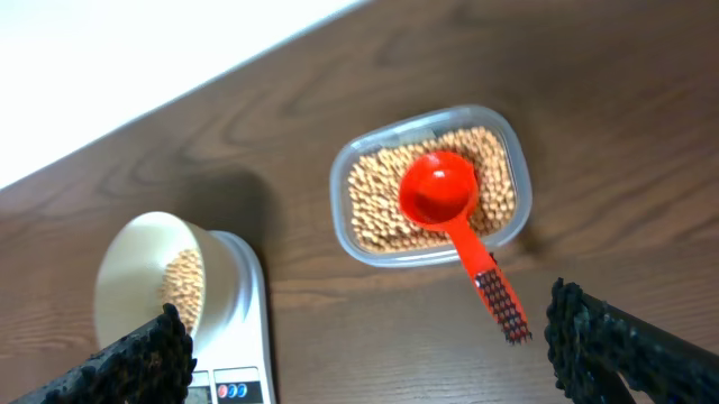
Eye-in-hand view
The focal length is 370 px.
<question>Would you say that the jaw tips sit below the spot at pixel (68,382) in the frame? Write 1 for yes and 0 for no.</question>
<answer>0</answer>
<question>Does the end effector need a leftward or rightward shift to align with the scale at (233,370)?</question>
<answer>Left</answer>
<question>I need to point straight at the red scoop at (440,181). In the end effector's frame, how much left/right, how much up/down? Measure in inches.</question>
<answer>2.8in to the right, 1.7in down</answer>
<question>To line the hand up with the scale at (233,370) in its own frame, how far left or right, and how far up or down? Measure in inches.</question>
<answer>5.4in to the left, 10.6in down</answer>
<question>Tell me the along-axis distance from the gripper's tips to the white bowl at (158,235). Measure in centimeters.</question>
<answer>29.1cm</answer>
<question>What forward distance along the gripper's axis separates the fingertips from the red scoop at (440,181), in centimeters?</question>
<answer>21.6cm</answer>
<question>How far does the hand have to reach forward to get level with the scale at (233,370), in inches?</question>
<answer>8.4in</answer>
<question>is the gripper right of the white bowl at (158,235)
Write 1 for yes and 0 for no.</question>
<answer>1</answer>
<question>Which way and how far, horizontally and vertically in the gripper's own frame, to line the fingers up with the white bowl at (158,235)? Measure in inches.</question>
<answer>9.0in to the left, 5.5in down</answer>
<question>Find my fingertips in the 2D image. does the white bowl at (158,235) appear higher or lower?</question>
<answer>Higher</answer>
